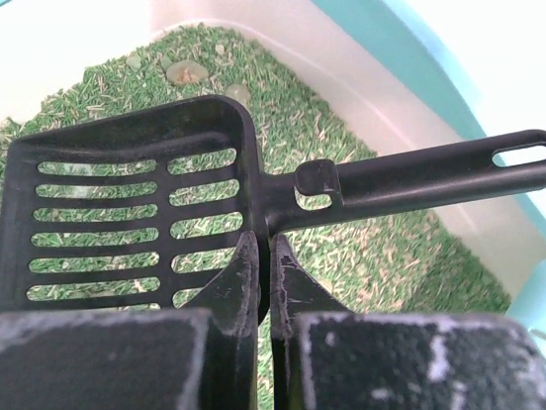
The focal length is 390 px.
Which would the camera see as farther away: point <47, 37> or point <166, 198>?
point <47, 37>
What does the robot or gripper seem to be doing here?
It seems to be scooping or sifting through litter in a tray.
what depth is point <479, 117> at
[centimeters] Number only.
21.4
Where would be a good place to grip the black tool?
By its long handle
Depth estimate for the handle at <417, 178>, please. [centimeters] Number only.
14.0
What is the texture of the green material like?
Loose and grainy, with short pellet-like bits
